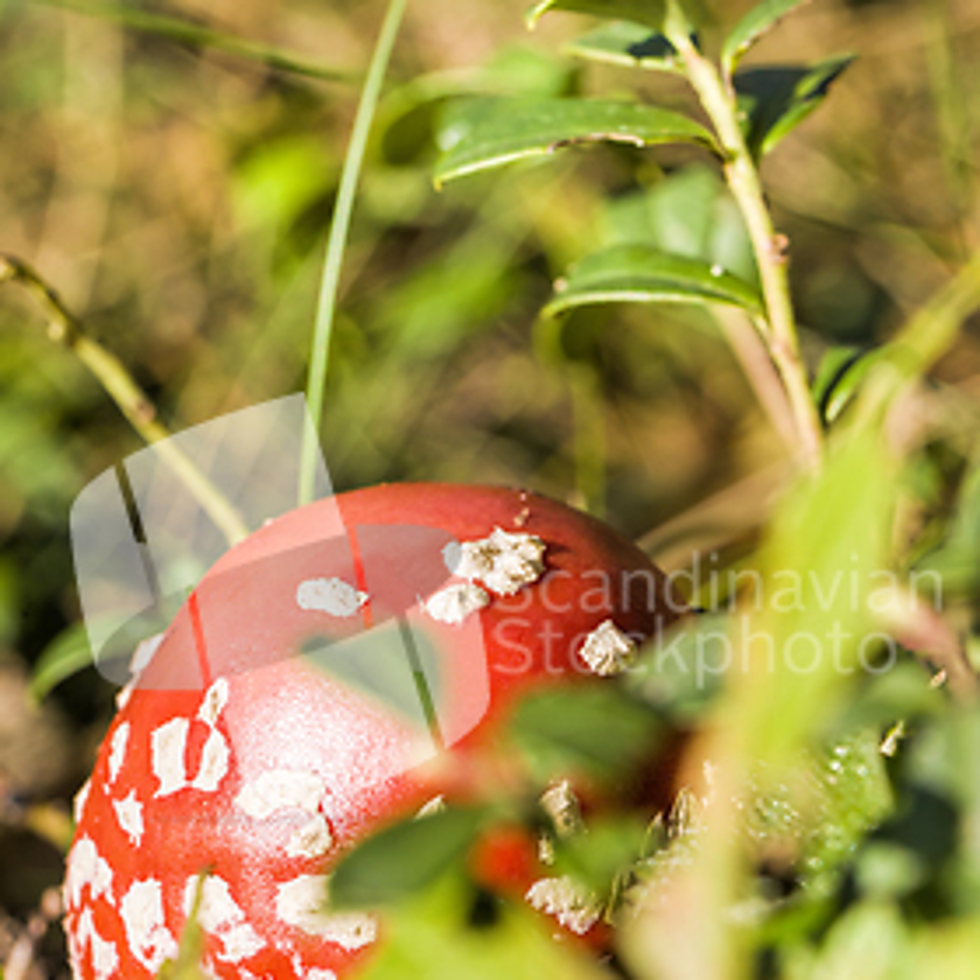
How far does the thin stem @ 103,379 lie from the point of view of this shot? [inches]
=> 6.8
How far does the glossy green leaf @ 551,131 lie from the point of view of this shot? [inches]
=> 5.5
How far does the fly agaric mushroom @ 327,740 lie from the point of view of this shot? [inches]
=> 5.1
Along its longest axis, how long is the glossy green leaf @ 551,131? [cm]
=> 2.2
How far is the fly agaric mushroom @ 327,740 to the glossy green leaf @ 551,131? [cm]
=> 5.3
